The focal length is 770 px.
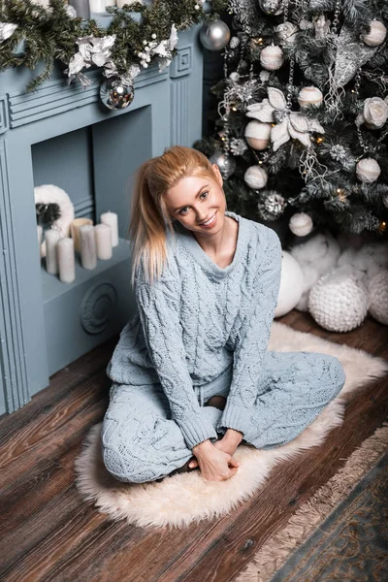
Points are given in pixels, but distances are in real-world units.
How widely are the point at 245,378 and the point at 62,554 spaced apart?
24.7 inches

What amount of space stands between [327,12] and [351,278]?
2.96 ft

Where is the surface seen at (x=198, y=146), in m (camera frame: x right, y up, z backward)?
(0.02, 0.50, -2.67)

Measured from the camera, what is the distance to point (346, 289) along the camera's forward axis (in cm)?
263

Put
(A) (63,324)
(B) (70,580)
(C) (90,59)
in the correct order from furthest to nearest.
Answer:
(A) (63,324), (C) (90,59), (B) (70,580)

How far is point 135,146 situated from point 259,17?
0.57 m

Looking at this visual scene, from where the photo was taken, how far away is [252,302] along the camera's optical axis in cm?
203

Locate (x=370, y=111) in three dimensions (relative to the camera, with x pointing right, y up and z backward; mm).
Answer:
(527, 538, -2289)

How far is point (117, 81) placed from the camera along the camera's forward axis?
2.16m

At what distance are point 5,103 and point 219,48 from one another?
0.85 metres

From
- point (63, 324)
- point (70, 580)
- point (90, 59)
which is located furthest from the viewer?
point (63, 324)

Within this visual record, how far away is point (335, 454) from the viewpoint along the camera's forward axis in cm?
210

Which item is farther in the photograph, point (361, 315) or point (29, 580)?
point (361, 315)

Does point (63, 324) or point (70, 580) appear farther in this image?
point (63, 324)

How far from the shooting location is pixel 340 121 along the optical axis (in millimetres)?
2410

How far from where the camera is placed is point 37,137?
206cm

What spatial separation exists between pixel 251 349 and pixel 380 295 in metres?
0.84

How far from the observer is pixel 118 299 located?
8.59 ft

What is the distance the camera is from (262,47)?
97.3 inches

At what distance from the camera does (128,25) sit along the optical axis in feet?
6.84

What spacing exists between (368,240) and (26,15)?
152 cm

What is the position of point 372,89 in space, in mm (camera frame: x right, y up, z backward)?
(552, 621, -2359)

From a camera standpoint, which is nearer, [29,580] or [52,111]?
[29,580]
